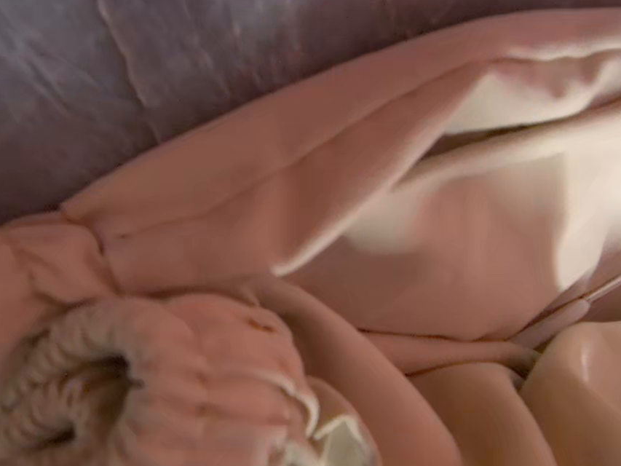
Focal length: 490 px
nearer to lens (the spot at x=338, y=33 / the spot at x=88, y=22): spot at x=88, y=22
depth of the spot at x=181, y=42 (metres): 0.066
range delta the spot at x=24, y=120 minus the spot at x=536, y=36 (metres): -0.047
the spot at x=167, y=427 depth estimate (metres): 0.063
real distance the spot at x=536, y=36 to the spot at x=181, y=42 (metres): 0.070
